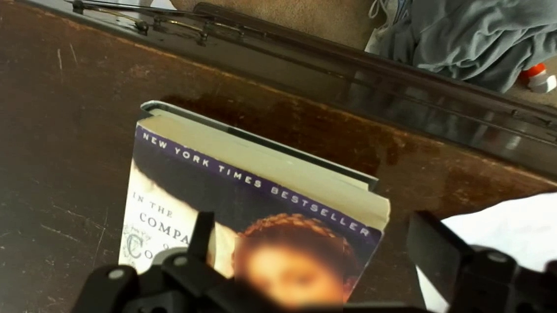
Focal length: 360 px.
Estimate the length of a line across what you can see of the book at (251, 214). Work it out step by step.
Physical size: about 13.3 cm
Edges: (129, 181), (376, 248)
Size in pixels = sqrt((376 - 129)^2 + (248 - 181)^2) = 256 px
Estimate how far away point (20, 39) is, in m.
0.25
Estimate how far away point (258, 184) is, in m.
0.17
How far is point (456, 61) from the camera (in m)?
0.67
